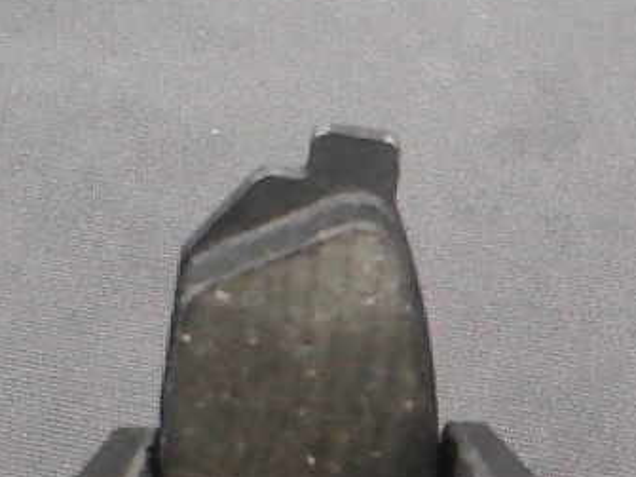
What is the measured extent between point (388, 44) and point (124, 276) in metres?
0.19

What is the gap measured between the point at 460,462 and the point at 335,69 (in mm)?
416

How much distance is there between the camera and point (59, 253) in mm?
454

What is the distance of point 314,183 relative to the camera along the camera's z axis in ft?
0.41

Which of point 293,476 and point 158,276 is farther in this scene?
point 158,276

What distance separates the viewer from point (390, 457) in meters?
0.12

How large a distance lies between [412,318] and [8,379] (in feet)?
1.12

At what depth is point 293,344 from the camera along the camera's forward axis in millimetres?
114

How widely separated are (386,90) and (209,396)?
0.40m

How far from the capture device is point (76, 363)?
42.0cm

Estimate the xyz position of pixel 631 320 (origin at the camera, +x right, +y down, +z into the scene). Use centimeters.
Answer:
(13.6, 3.6, 41.2)

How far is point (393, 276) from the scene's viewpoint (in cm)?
11.4

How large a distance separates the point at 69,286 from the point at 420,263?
0.17 metres

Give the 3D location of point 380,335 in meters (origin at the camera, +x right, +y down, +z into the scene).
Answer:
(0.008, 0.012, 0.114)

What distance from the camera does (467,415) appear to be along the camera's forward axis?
0.39 metres

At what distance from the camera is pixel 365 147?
13.3 cm

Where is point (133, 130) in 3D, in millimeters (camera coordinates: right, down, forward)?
(-97, -57, 494)

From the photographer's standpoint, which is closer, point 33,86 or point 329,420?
point 329,420

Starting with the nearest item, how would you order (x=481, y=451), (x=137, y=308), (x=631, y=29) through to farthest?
(x=481, y=451) → (x=137, y=308) → (x=631, y=29)

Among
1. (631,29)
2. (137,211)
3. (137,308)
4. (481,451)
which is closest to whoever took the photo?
(481,451)

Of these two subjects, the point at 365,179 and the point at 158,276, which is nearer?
the point at 365,179

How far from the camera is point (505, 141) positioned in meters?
0.47

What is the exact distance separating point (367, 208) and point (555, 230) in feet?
1.12
